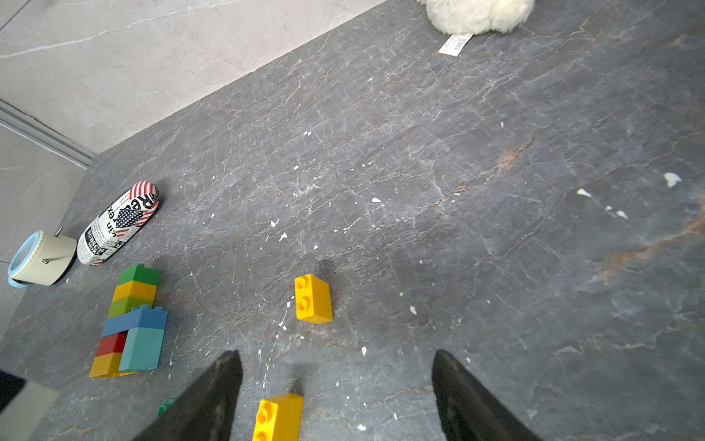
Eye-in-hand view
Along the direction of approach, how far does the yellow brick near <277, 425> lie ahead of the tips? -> Roughly 3.3 cm.
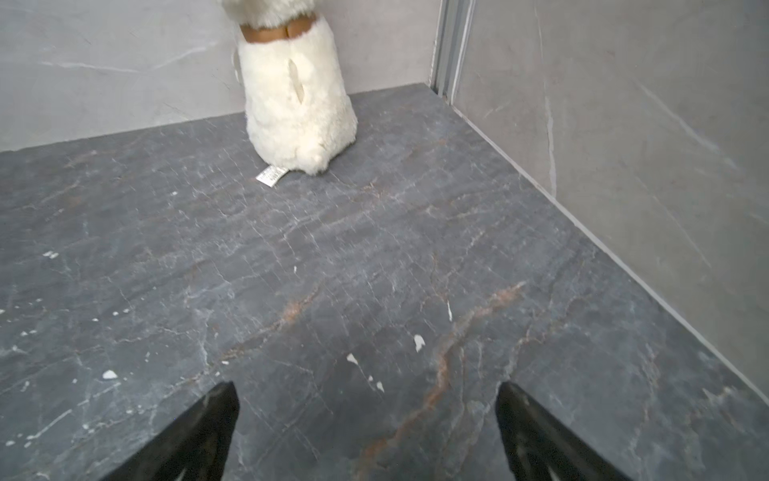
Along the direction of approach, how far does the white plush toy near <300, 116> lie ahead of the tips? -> Roughly 21.7 cm.
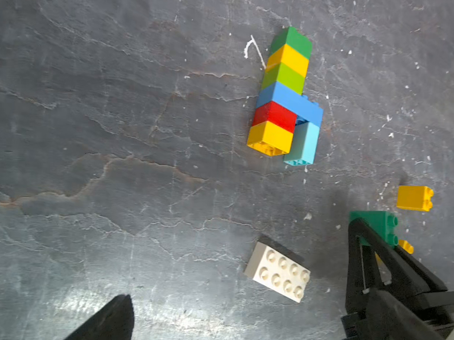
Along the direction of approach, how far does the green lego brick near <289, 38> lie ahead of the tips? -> Roughly 20.8 cm.
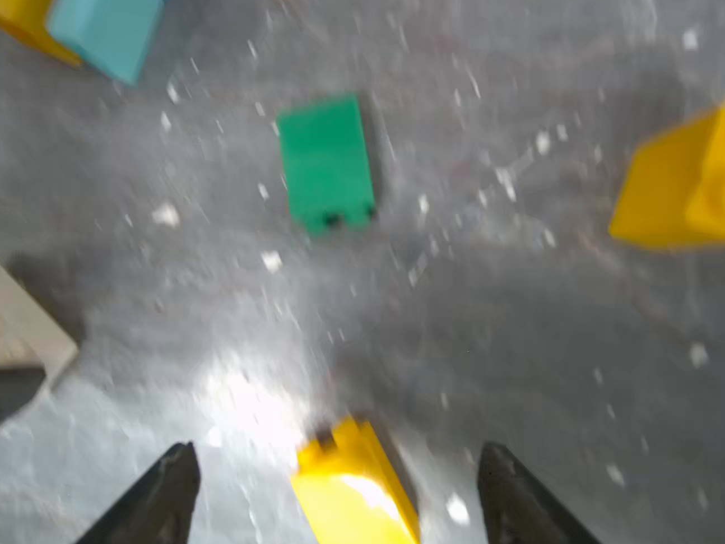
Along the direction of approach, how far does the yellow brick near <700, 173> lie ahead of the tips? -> Roughly 3.7 cm.
